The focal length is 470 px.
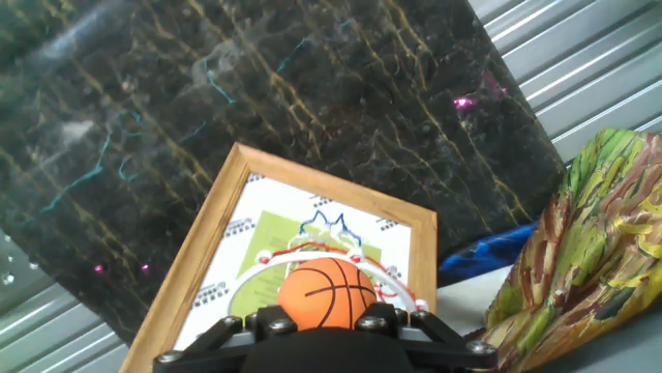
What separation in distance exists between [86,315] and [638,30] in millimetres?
755

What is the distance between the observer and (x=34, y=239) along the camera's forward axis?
59.2 cm

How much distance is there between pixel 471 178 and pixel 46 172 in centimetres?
51.1

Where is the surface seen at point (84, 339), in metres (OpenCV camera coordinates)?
(-0.338, 0.212, 0.636)

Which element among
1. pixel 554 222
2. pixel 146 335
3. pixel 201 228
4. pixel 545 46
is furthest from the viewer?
pixel 554 222

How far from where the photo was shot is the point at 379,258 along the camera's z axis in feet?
1.720

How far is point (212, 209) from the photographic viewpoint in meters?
0.482

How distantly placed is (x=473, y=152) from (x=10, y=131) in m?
0.544

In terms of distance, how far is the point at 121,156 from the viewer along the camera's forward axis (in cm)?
55.9

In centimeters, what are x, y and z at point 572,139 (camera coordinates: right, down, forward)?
(27.8, -5.0, 54.8)

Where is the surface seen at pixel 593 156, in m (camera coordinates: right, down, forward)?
(0.297, -0.029, 0.539)

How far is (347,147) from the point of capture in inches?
21.75

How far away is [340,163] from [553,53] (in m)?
0.267

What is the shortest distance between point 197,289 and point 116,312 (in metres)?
0.266

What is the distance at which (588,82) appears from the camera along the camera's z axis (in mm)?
529

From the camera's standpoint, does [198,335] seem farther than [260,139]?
No

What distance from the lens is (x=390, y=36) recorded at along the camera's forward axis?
514 millimetres

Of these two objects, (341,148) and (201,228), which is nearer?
(201,228)

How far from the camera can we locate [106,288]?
0.613 meters

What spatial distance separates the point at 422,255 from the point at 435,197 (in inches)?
2.97

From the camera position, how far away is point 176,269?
42.4cm

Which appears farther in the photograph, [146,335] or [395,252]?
[395,252]

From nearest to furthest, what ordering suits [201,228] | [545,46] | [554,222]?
[201,228]
[545,46]
[554,222]
